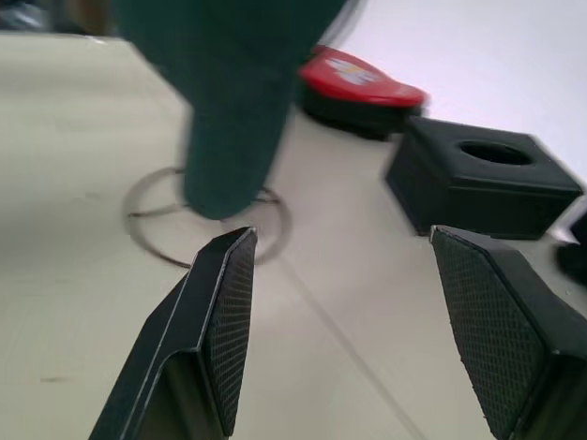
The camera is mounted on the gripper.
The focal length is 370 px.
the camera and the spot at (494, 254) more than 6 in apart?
No
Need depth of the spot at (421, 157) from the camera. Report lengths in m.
0.438 m, roughly.
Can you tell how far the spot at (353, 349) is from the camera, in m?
Depth: 0.297 m.
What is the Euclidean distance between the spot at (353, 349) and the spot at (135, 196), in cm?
Roughly 25.4 cm.
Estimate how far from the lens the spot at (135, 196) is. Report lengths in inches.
14.5 in from the camera.
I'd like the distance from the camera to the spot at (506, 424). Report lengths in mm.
Roughly 66 mm.
